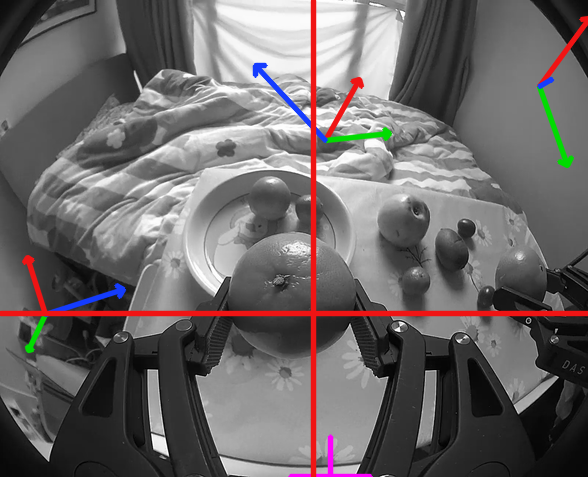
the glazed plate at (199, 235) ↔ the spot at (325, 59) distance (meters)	1.410
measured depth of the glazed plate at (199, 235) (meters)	0.262
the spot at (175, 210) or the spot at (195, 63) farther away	spot at (195, 63)
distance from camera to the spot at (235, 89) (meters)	0.753
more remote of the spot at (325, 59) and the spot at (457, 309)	spot at (325, 59)
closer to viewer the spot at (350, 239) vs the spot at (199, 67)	spot at (350, 239)
